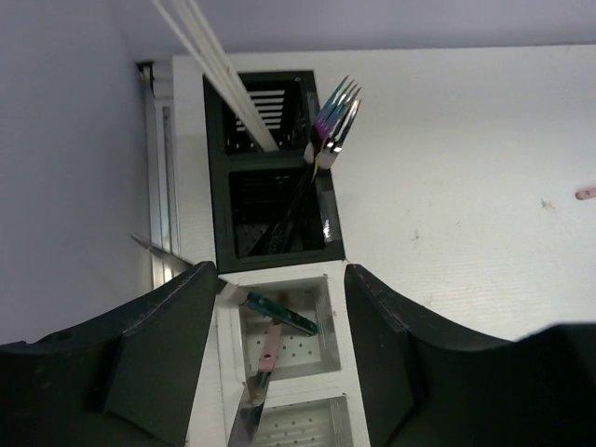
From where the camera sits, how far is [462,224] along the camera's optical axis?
464 millimetres

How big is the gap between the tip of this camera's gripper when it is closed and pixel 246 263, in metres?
0.148

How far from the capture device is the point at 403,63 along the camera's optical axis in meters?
0.523

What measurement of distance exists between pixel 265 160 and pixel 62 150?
0.504ft

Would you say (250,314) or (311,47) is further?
(311,47)

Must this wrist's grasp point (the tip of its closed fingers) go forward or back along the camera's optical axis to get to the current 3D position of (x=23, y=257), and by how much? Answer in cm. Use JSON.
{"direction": "forward", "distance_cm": 4.9}

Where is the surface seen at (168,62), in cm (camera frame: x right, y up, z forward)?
(-17.4, 22.9, 49.8)

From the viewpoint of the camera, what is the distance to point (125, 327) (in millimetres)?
81

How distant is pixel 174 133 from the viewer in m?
0.475

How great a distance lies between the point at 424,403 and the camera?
0.211ft

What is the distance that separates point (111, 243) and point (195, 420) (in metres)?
0.201

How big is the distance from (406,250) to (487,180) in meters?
0.157

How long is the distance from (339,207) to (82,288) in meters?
0.293

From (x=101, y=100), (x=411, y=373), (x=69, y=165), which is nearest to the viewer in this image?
(x=411, y=373)

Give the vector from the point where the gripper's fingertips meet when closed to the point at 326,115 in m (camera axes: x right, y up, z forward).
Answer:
(0.030, 0.105, 0.133)

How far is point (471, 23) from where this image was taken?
0.511 meters

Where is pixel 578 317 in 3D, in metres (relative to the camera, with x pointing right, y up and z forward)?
(0.353, -0.109, 0.446)

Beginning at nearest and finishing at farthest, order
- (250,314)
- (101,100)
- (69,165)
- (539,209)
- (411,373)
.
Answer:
(411,373)
(69,165)
(250,314)
(101,100)
(539,209)

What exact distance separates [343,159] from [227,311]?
27.1cm

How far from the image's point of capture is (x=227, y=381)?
0.268 meters

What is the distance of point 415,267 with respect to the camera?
1.454 ft

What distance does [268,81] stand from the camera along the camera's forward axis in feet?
1.129

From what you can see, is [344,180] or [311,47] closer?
[344,180]

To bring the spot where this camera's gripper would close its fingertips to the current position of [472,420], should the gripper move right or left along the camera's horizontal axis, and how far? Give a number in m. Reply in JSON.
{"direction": "right", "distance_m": 0.032}

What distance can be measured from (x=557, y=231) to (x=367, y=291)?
487mm

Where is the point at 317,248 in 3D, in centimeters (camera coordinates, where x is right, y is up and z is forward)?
(2.1, -1.7, 33.1)

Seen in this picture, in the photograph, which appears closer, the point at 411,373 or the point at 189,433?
the point at 411,373
